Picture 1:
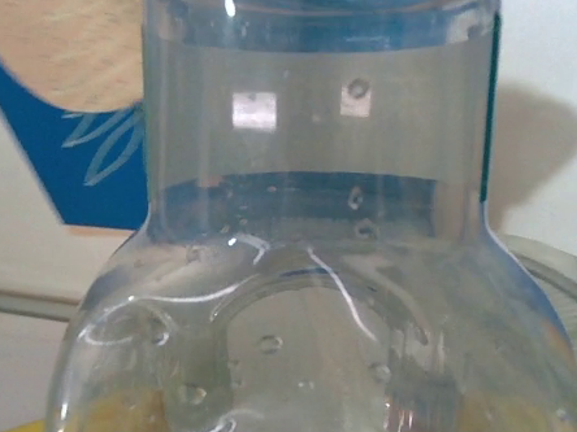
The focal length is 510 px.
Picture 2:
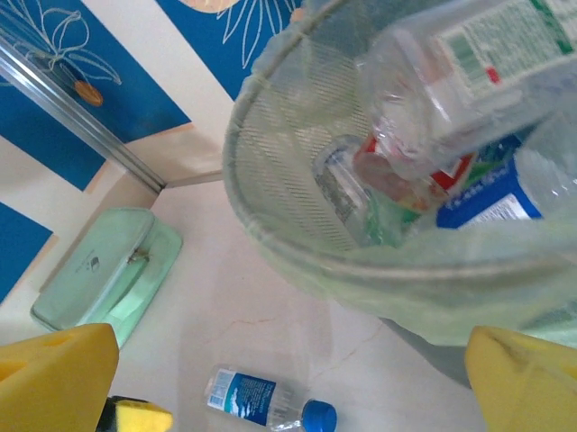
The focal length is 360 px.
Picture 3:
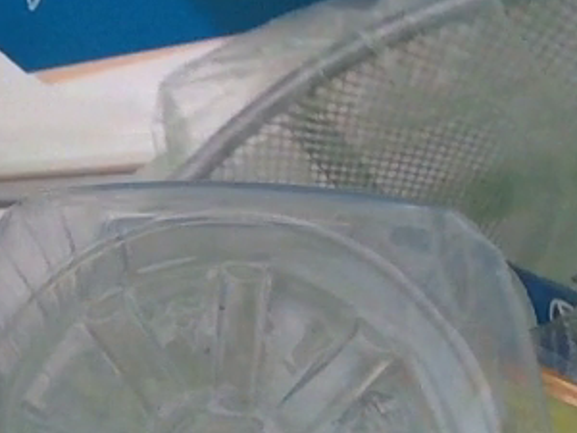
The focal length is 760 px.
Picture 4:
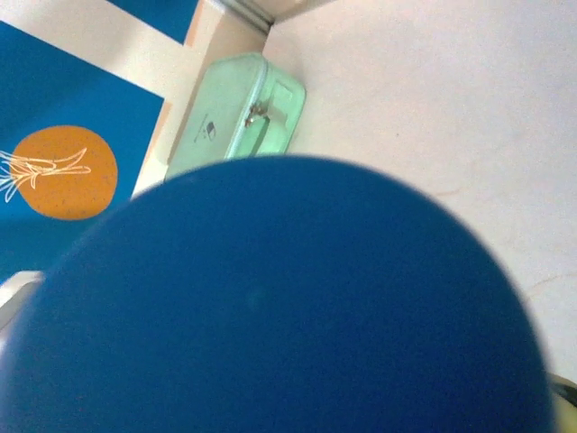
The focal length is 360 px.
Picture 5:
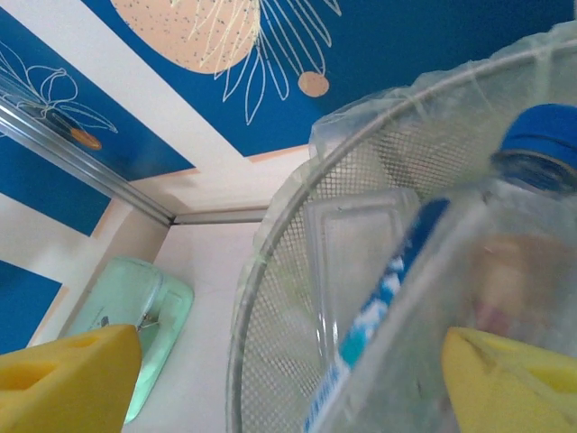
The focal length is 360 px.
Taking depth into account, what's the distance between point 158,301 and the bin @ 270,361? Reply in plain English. The distance is about 46.5 centimetres.
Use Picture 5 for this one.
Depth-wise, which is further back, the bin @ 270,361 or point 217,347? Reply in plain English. Point 217,347 is more distant.
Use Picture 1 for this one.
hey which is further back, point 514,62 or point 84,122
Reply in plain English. Point 84,122, I'd say.
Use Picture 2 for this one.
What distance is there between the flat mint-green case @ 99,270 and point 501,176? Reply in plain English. approx 64.7 centimetres
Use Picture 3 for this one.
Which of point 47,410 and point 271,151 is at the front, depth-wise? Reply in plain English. It looks like point 47,410 is nearer.
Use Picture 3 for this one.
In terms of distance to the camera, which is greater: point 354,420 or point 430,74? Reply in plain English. Point 430,74 is more distant.
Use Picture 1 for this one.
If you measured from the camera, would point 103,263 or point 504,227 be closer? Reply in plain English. Point 504,227 is closer.
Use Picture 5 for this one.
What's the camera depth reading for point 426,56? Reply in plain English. I'd estimate 32.2 centimetres.
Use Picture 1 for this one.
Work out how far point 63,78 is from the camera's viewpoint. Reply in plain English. The camera is 44.8 centimetres from point 63,78.
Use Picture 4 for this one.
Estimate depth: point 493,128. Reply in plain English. Looks like 31.0 centimetres.
